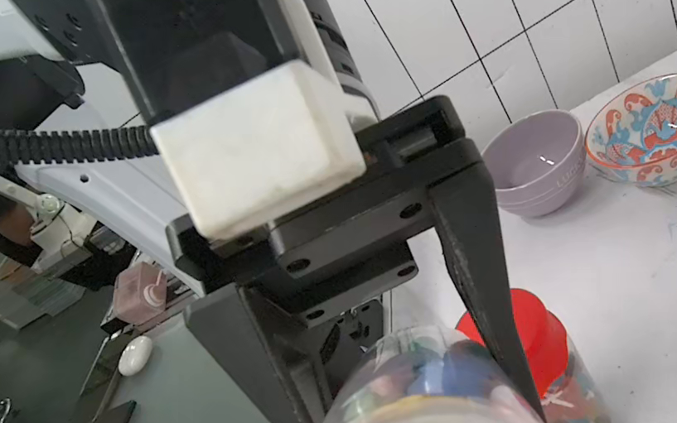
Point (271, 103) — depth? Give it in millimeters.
106 mm.
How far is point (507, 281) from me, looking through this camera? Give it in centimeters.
17 cm.
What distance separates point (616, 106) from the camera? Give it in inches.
21 in.
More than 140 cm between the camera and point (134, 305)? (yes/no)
No.
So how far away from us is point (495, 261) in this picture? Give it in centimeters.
17 cm.
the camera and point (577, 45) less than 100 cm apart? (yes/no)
Yes.
